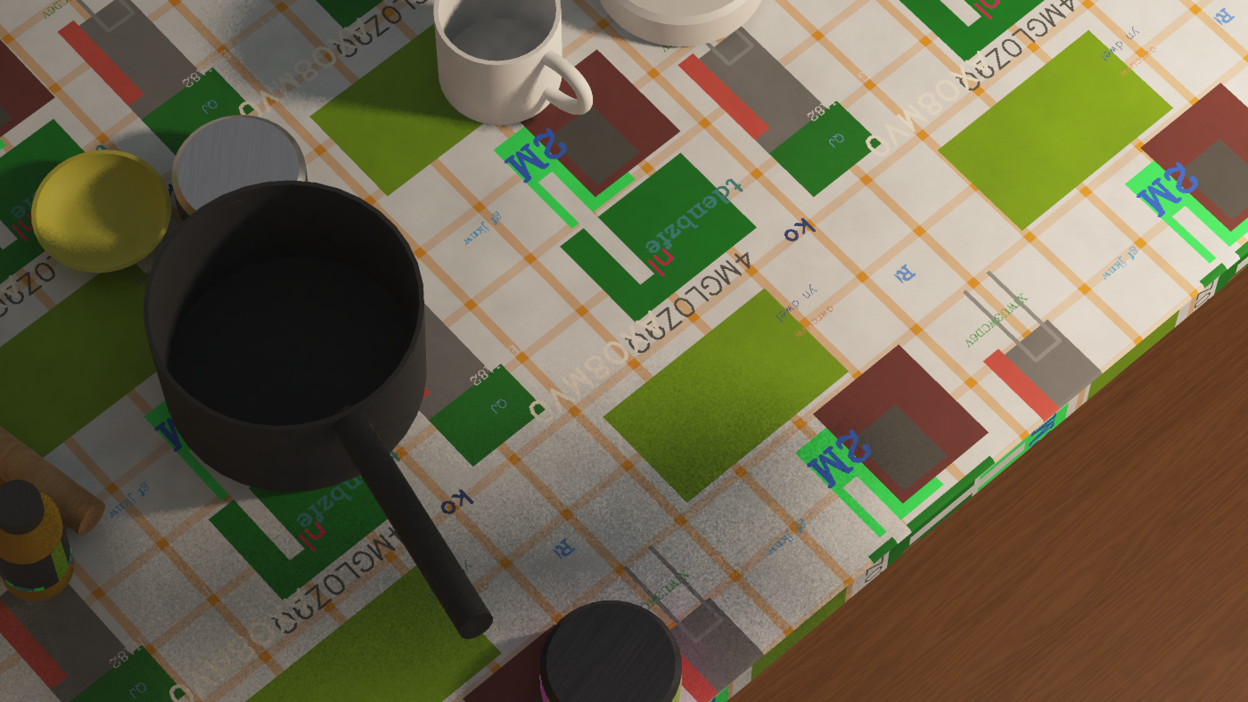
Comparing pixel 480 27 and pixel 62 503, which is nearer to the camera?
pixel 62 503

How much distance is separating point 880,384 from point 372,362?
31.8cm

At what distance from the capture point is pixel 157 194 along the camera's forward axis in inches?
101.08

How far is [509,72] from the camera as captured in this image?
100.27 inches

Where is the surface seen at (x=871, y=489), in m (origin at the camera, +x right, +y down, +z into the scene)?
(0.153, 0.086, 2.491)

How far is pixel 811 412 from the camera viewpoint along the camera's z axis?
2.514 m

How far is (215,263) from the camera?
2529mm

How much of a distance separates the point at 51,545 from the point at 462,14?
460mm

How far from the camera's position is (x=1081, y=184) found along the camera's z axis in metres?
2.586

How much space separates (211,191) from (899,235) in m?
0.437

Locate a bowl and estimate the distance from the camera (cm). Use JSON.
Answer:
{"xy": [101, 211], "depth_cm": 257.2}

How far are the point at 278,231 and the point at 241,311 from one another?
0.058 metres

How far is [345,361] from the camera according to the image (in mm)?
2525

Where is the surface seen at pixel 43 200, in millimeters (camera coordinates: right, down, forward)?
(-369, -95, 2563)

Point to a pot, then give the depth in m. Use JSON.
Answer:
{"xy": [301, 355], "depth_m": 2.527}

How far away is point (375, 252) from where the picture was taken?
8.251 ft

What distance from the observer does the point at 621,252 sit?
8.412 feet

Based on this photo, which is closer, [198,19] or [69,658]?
[69,658]
